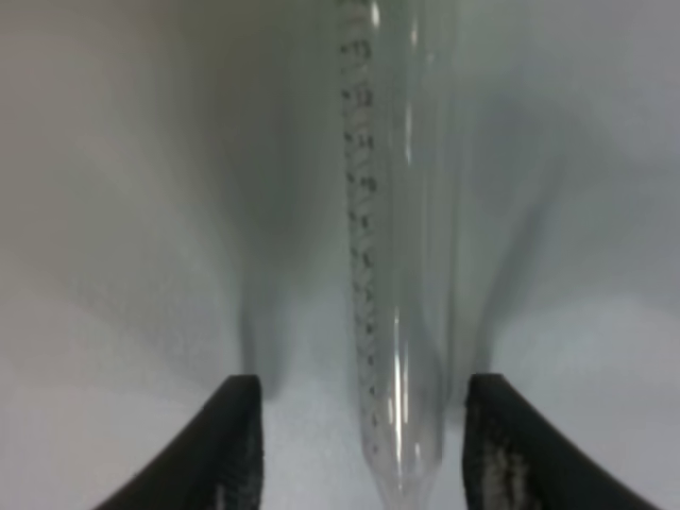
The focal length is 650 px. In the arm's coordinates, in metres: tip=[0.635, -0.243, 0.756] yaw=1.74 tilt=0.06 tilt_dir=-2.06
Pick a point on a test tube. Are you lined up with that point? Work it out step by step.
Test tube: pixel (395, 265)
Going straight down, the gripper lands at: (356, 391)
Error right in the image ~ 0.007 m
Error up in the image ~ 0.028 m
Image right, in the arm's axes = (cos(yaw), sin(yaw)) = (cos(1.74), sin(1.74)) = (-0.168, 0.986)
Image up, in the arm's axes = (-sin(yaw), cos(yaw)) = (-0.986, -0.168)
Move = error right * image right + error up * image up = 0.007 * (-0.168, 0.986) + 0.028 * (-0.986, -0.168) = (-0.029, 0.002) m
New position = tip + move = (0.635, -0.243) + (-0.029, 0.002) = (0.606, -0.241) m
Length of the move = sqrt((-0.029)**2 + 0.002**2) = 0.029 m
Lined up (within 0.02 m)? 0.029 >= 0.02, so no
